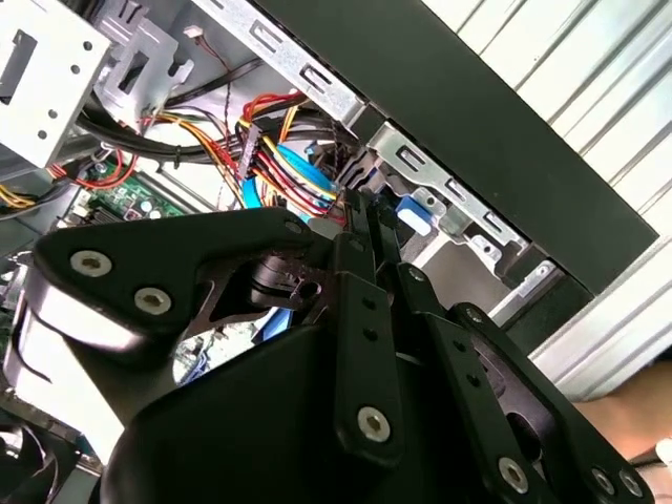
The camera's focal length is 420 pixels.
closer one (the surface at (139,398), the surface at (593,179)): the surface at (139,398)
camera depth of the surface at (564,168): 16 cm
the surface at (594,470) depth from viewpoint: 8 cm
